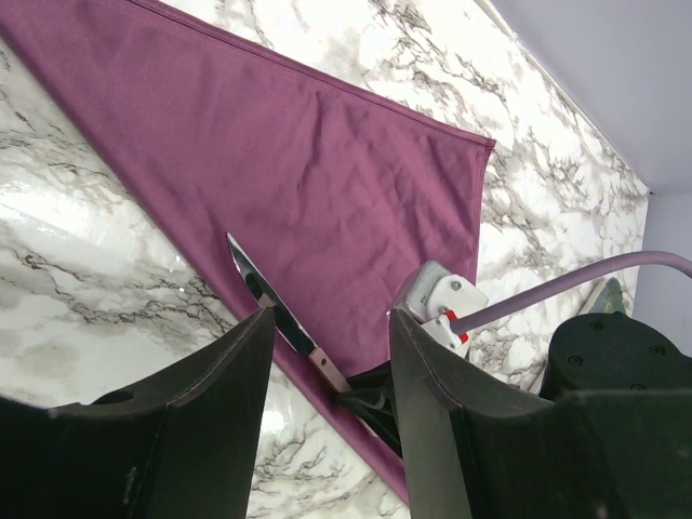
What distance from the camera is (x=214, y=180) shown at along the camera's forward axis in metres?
0.297

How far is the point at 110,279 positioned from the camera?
261 mm

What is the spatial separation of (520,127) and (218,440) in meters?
0.555

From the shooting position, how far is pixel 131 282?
269 mm

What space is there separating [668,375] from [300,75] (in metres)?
0.307

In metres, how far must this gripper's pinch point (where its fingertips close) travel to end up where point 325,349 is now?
0.221

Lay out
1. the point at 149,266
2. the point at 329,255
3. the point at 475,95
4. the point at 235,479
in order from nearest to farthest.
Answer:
the point at 235,479 < the point at 149,266 < the point at 329,255 < the point at 475,95

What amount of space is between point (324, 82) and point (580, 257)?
510 millimetres

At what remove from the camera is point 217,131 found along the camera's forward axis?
29.6 centimetres

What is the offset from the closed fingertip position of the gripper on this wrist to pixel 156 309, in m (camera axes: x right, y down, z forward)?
(-0.121, 0.011, 0.130)

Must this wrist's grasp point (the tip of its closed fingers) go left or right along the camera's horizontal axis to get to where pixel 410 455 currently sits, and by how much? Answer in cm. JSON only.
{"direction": "right", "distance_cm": 2.1}

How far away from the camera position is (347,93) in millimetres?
363

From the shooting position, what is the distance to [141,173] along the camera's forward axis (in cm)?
26.6

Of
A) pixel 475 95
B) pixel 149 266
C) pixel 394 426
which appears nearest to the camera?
pixel 149 266

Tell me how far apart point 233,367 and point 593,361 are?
176mm

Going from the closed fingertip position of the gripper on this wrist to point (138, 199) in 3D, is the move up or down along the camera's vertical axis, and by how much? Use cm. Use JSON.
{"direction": "up", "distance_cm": 6.0}

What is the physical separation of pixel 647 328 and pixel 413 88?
30.3 centimetres

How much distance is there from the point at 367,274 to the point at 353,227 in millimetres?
45

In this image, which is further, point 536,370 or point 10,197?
point 536,370

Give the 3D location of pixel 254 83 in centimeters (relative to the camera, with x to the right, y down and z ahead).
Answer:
(-7.0, -13.3, 31.1)

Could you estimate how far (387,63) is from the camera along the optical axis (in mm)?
391

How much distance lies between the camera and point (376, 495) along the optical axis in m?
0.413

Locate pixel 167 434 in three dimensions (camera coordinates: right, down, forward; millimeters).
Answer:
(-26, 25, 61)

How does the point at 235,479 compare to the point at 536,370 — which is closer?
the point at 235,479

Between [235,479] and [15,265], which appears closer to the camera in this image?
[235,479]

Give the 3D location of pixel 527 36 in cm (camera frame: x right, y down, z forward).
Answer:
(22.5, -28.9, 53.0)

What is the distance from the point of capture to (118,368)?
0.874 feet
